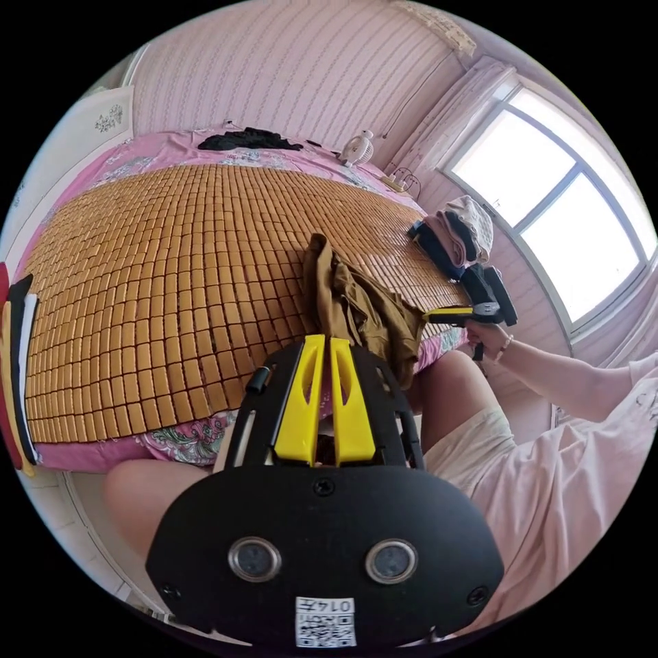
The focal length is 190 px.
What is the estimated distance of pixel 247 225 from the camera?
427mm

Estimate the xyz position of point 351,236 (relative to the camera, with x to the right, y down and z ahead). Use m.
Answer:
(0.072, -0.341, 0.608)

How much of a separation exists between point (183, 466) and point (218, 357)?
0.630 ft

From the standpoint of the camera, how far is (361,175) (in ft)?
3.827

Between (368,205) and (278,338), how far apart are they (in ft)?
2.871

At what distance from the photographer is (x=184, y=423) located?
0.213 meters

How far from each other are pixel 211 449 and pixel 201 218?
518mm

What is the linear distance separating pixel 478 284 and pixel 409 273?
0.455 meters

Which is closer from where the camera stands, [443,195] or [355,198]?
[355,198]

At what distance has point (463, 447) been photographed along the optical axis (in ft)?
0.976

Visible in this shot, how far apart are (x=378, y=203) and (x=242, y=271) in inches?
37.38

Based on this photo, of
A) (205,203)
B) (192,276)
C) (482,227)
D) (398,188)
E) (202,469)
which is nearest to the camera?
(202,469)

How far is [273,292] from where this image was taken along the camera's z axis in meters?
0.370

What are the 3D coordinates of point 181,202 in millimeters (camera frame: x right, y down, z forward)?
(-433, -387, 373)

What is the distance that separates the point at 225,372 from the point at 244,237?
0.327 metres

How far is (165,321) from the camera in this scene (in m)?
0.253

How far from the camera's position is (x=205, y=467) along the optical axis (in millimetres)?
234

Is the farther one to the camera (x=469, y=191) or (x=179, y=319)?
(x=469, y=191)

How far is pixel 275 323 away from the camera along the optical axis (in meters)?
0.343

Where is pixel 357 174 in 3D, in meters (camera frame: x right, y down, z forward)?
(0.198, -1.204, 1.130)

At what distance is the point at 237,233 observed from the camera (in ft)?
1.314

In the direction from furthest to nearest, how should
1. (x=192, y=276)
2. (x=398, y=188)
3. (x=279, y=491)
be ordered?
(x=398, y=188), (x=192, y=276), (x=279, y=491)

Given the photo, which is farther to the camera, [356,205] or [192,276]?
[356,205]
